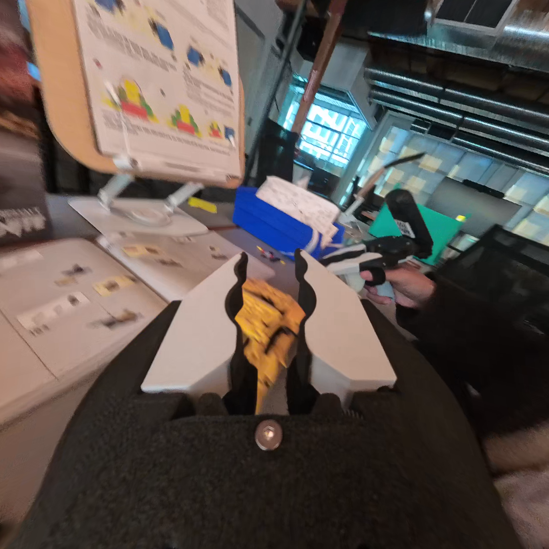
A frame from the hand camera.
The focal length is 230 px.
Q: distance between the point at (498, 296) and the instruction sheet @ (154, 83) in m? Number only.
1.39
Work out how far the instruction sheet @ (154, 83) is from the camera's viewpoint. Give it in m. Number only.
0.35
What's the depth to the point at (544, 509) in m? Number only.
0.23
Not the pixel distance, the real one: how far is the point at (473, 367) from the point at (451, 85) in m? Number only.
5.74
depth from camera for the point at (483, 27)
Give it in m. Number only.
2.30
